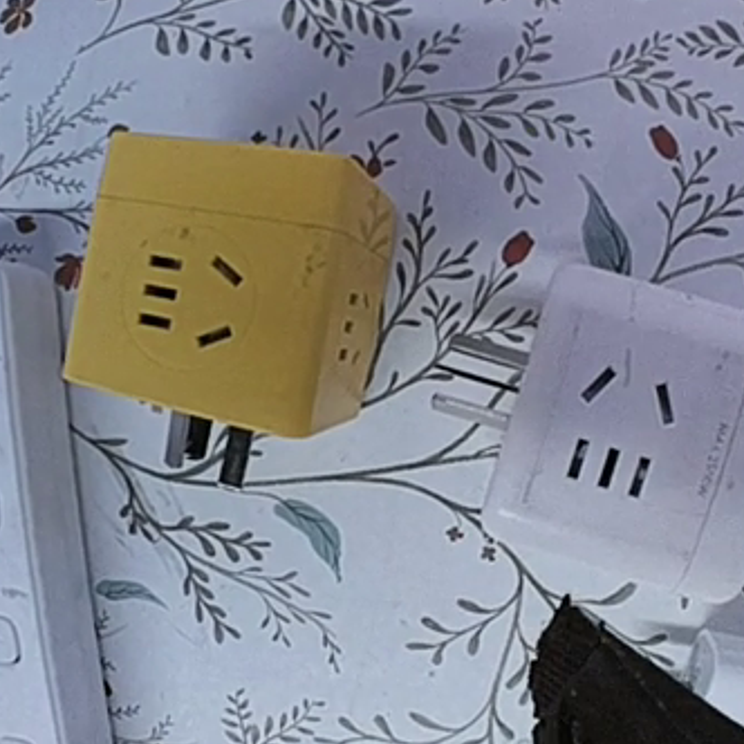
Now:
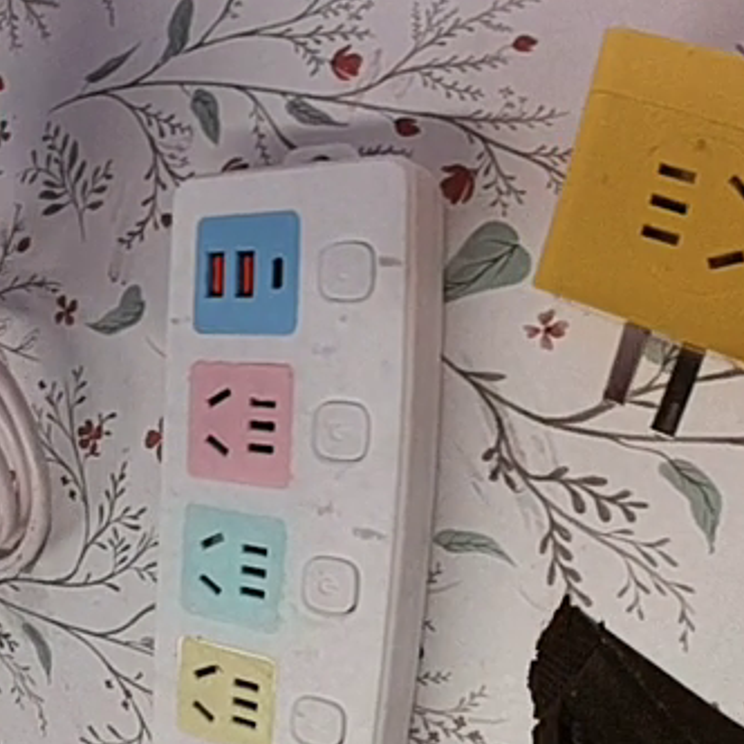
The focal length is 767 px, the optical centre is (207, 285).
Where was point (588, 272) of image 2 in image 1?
[101, 360]
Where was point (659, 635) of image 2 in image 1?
[310, 659]
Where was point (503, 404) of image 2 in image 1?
[129, 465]
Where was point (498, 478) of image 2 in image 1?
[136, 531]
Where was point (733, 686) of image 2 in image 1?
[394, 700]
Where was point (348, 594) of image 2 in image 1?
[12, 647]
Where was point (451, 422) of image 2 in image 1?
[89, 485]
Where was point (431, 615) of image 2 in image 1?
[109, 656]
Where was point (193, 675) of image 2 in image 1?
out of view
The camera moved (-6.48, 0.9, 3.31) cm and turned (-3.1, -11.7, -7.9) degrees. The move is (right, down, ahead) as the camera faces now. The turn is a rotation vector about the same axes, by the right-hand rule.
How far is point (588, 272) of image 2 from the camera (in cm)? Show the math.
Match in image 1: (101, 360)
Lens distortion: too large to triangulate
Depth ≈ 13.7 cm
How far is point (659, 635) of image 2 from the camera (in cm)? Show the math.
Match in image 1: (310, 659)
Lens distortion: too large to triangulate
Depth ≈ 16.5 cm
